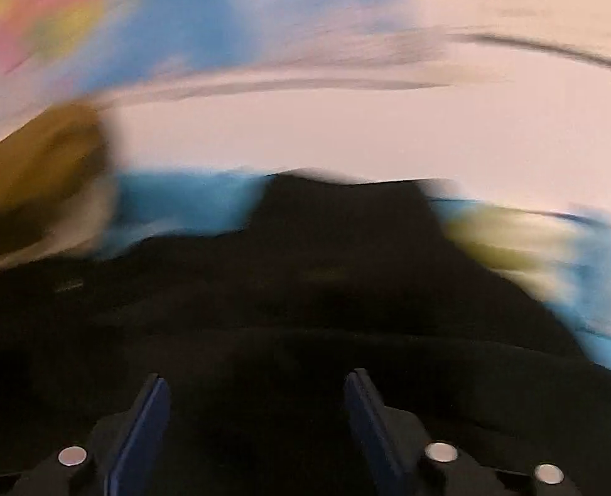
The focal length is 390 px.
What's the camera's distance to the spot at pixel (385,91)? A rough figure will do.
About 0.30 m.

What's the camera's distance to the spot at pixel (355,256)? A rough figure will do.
About 0.29 m.

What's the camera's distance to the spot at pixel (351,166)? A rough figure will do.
About 0.36 m.

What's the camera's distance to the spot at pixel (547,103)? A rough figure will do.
About 0.25 m.

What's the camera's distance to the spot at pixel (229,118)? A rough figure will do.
About 0.37 m.

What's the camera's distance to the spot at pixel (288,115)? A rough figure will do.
About 0.35 m.

